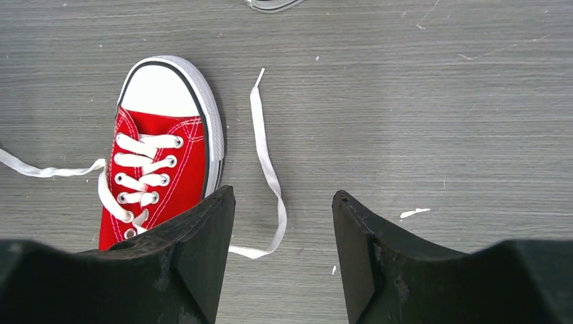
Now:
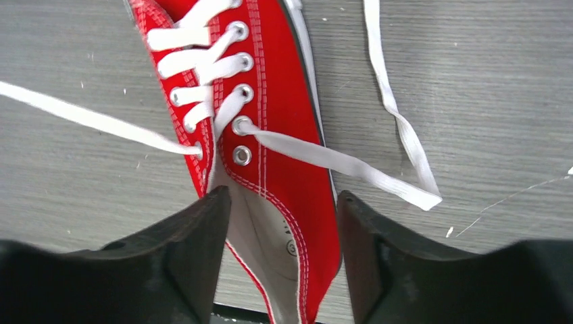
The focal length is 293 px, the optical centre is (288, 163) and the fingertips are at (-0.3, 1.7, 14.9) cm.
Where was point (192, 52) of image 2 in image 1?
[142, 158]
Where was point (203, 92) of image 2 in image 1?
[139, 185]
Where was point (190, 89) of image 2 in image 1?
[131, 179]
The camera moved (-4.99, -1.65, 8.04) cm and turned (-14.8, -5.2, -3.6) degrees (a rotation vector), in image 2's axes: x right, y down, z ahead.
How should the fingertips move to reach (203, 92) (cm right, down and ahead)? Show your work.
Same point in image 1: (139, 185)
Lens distortion: small
Corrected for the turn = (139, 185) rotated by (14.8, 5.2, 3.6) degrees = (170, 101)
Parallax in x = 170 − 203 = -33 px
Pixels from centre = 170 − 288 = -118 px
Depth = (focal length × move right − pixels from centre × move ahead) ÷ parallax = (293 × (-4.99) − (-118) × 8.04) ÷ (-33) = (-1462.07 − (-948.72)) ÷ (-33) = -513.35 ÷ (-33) = 15.6 cm
Right of the camera = (x − centre x) × depth ÷ focal length = (203 − 288) × 15.6 ÷ 293 = -4.5 cm
Down from the camera = (y − centre y) × depth ÷ focal length = (92 − 163) × 15.6 ÷ 293 = -3.8 cm
From the fingertips = (right, down, depth) − fingertips = (-4.5, -3.8, 15.6) − (-0.3, 1.7, 14.9) = (-4.2, -5.5, 0.7) cm
Is that point where the fingertips would close? no
